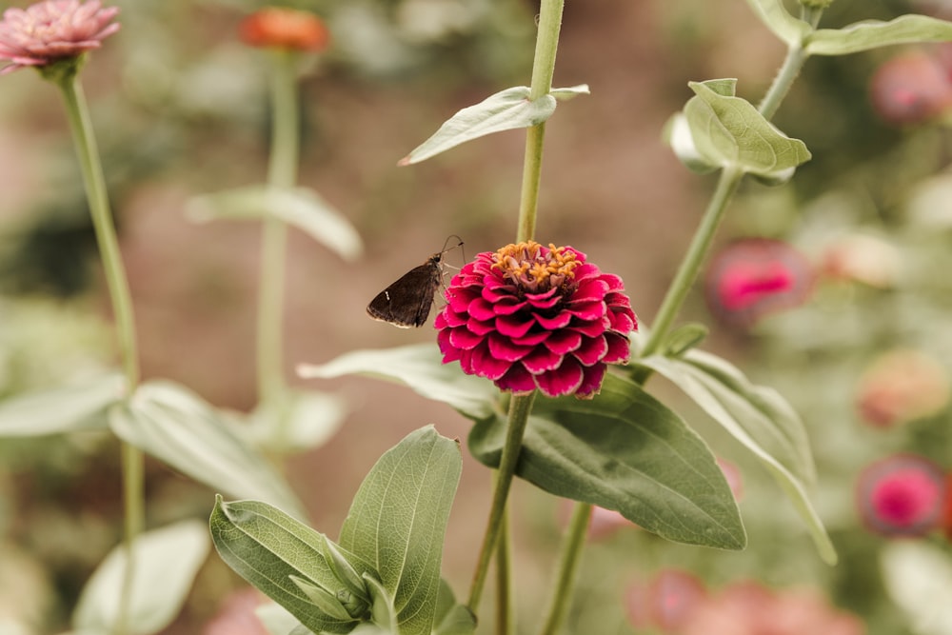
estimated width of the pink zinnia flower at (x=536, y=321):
49 millimetres
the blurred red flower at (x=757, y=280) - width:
61 millimetres
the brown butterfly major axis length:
32 millimetres
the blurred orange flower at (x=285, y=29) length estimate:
44 millimetres
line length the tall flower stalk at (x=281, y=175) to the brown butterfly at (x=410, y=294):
261 millimetres
